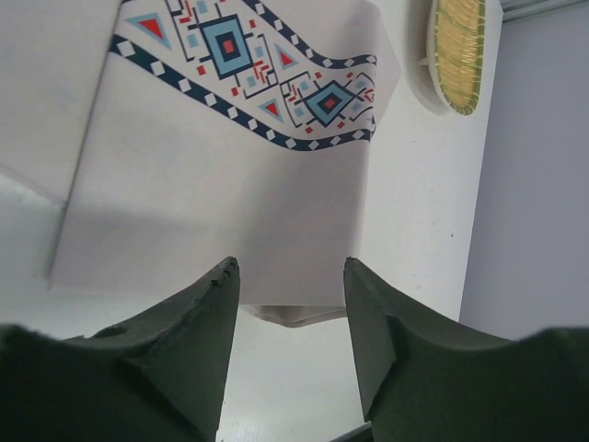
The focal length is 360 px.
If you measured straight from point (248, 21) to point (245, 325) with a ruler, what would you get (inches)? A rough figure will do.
9 in
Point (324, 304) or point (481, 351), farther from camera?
point (324, 304)
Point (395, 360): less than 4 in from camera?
yes
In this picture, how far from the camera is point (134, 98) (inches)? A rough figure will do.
8 in
